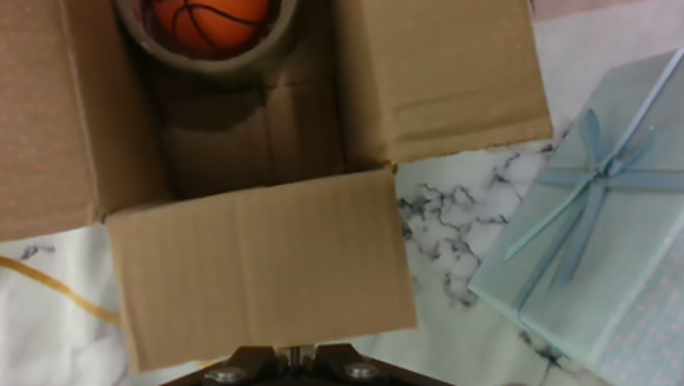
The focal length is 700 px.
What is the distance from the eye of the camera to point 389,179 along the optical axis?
254 millimetres

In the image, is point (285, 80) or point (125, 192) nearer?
point (125, 192)

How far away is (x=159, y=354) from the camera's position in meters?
0.251

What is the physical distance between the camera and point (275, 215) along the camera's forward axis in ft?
0.829

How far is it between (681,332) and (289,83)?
226 mm

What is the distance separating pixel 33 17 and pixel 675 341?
257 millimetres

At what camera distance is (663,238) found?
0.263m

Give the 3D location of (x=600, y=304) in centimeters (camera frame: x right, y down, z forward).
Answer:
(9.8, 4.2, 27.6)

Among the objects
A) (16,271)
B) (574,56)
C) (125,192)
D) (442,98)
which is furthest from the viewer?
(574,56)

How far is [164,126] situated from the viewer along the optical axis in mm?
383

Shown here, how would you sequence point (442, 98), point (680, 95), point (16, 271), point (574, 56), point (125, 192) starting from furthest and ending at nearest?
point (574, 56), point (16, 271), point (680, 95), point (125, 192), point (442, 98)

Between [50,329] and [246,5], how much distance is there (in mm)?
207

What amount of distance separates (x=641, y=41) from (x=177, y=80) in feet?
0.871

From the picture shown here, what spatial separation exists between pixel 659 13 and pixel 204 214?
30.4 centimetres

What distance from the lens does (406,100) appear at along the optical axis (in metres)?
0.243

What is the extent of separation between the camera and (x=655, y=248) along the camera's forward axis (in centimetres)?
26.4

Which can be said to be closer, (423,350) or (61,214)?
(61,214)

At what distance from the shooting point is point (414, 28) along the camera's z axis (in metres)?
0.243

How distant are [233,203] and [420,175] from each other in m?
0.174

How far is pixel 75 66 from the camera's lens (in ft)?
0.807

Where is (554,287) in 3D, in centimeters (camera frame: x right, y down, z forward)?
(9.2, 4.1, 31.5)

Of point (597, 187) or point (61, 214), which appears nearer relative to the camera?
point (61, 214)

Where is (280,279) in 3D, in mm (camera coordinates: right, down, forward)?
(-22, 31, 253)
